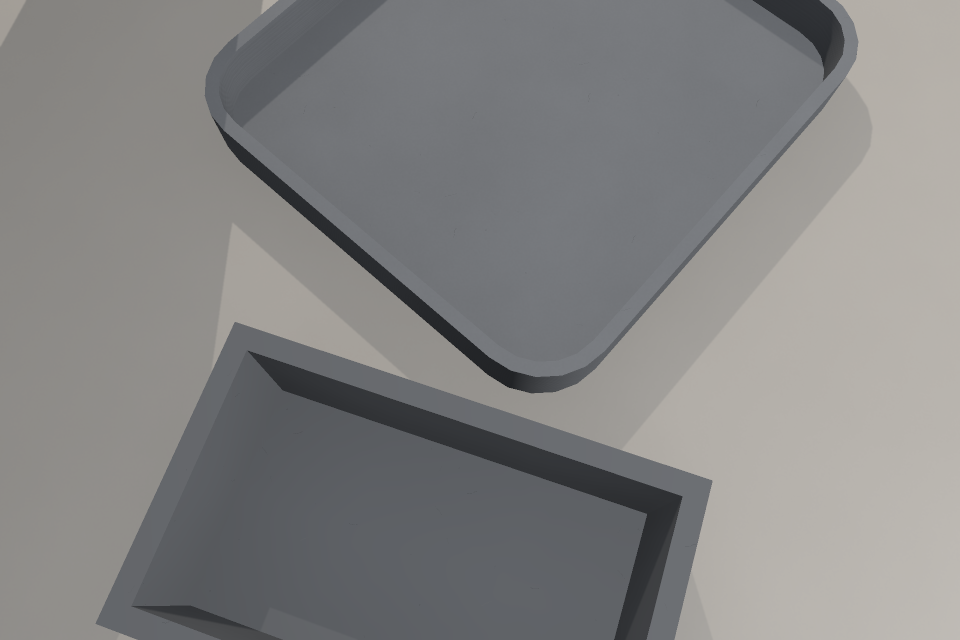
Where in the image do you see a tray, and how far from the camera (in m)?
(525, 149), 0.306 m

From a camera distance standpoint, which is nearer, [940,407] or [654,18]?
[940,407]

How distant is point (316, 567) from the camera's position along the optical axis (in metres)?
0.256

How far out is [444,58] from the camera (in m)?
0.319

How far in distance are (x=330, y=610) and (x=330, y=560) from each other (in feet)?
0.049

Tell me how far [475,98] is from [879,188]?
0.511 feet

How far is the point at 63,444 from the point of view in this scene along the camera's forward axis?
0.271m

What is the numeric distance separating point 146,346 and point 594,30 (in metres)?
0.208

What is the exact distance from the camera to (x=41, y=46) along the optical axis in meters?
0.323

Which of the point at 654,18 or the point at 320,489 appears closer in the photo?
the point at 320,489

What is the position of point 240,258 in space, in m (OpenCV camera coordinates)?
(-0.086, -0.022, 0.294)

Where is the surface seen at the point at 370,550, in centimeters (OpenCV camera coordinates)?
(-3.5, 7.3, 25.8)

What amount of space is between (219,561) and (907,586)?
21.8 centimetres

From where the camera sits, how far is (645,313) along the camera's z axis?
28.9 cm

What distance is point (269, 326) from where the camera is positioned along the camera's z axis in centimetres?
28.6

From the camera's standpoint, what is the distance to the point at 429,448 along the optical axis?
269 mm

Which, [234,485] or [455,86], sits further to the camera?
[455,86]

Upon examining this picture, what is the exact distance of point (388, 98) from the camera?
0.313 meters
